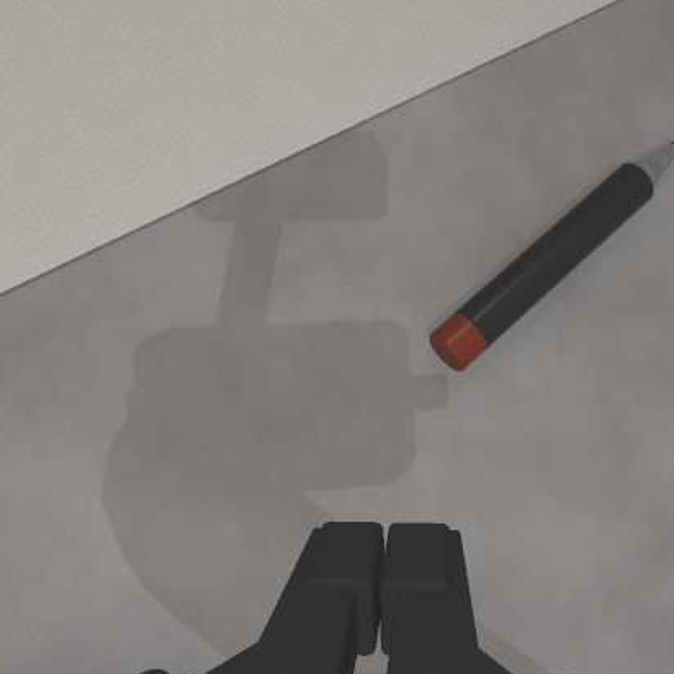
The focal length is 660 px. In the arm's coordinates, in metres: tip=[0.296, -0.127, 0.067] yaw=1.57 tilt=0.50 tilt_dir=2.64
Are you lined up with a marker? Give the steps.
Marker: pixel (548, 259)
Going straight down, the gripper lands at: (327, 491)
Gap right in the picture ~ 0.077 m
Gap up in the picture ~ 0.087 m
Picture right, in the arm's axes = (cos(yaw), sin(yaw)) = (cos(1.57), sin(1.57)) = (0.001, 1.000)
Picture up, in the arm's axes = (-sin(yaw), cos(yaw)) = (-1.000, 0.001)
Move = gap right * picture right + gap up * picture up = 0.077 * (0.001, 1.000) + 0.087 * (-1.000, 0.001) = (-0.087, 0.077) m
New position = tip + move = (0.296, -0.127) + (-0.087, 0.077) = (0.209, -0.050) m
Distance to move = sqrt((-0.087)**2 + 0.077**2) = 0.116 m
Lined up (within 0.02 m)? 0.116 >= 0.02, so no
